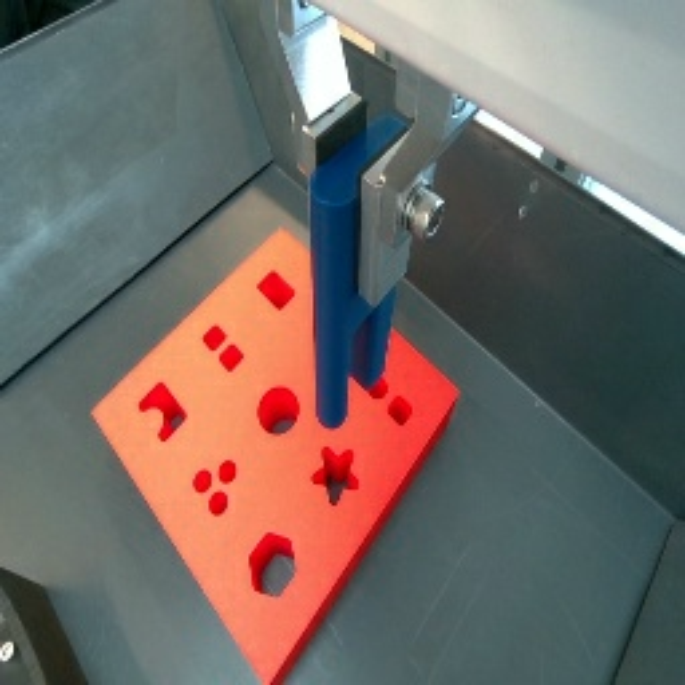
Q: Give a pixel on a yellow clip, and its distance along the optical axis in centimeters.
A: I can't tell, because I don't see any yellow clip.
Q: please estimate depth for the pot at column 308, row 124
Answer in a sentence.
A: This image doesn't seem to have a pot in it.
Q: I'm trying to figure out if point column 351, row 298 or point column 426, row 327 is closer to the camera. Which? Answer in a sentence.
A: In the depth comparison of point column 351, row 298 and point column 426, row 327, the closer one is point column 351, row 298.
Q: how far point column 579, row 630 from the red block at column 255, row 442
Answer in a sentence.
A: The actual distance between point column 579, row 630 and the red block at column 255, row 442 is close to 28.3 centimeters.
